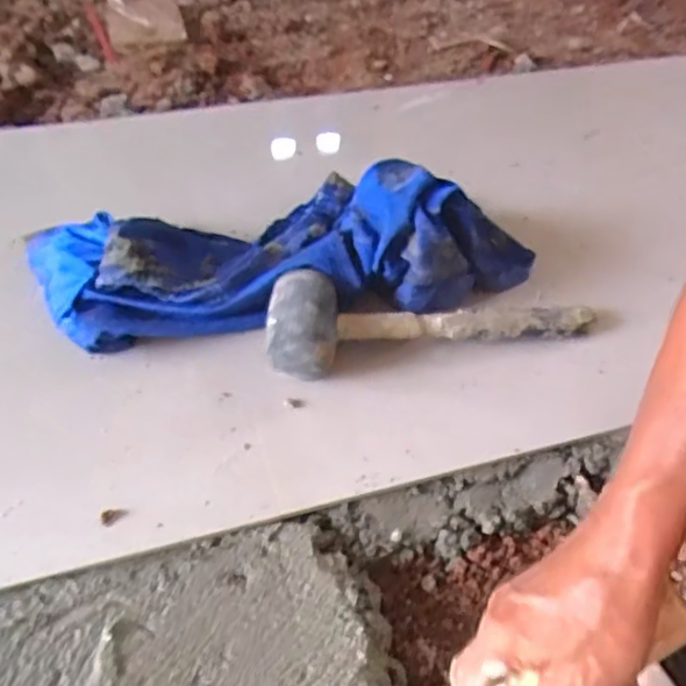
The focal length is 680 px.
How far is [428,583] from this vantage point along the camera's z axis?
0.512m

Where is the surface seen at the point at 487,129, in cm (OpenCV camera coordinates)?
(18.2, -26.8, 85.6)

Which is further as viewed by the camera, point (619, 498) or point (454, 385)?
point (454, 385)

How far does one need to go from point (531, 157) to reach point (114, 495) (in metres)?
0.624

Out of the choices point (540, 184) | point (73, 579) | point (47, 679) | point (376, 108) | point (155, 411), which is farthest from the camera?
point (376, 108)

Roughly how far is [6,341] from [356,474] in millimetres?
337

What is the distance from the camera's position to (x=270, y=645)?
0.447 m

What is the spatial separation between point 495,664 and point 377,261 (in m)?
0.368

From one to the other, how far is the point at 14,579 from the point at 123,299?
0.243m

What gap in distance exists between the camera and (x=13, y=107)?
0.950 m

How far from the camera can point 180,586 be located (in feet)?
1.547

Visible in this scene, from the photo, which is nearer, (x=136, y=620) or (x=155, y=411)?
(x=136, y=620)

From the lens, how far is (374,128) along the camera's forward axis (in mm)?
885

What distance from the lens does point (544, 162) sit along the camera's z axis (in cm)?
83.7

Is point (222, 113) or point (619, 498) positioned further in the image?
point (222, 113)

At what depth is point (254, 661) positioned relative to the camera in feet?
1.445

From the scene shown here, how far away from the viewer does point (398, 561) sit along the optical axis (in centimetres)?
51.3

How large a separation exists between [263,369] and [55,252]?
8.90 inches

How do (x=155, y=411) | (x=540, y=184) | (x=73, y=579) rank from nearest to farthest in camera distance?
1. (x=73, y=579)
2. (x=155, y=411)
3. (x=540, y=184)

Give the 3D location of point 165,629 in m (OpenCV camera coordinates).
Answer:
(-0.117, 0.189, 0.450)

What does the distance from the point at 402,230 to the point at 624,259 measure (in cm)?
28.8

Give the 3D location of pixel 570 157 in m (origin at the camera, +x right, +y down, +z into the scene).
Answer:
(0.282, -0.230, 0.846)

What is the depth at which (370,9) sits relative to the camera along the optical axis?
1240 mm
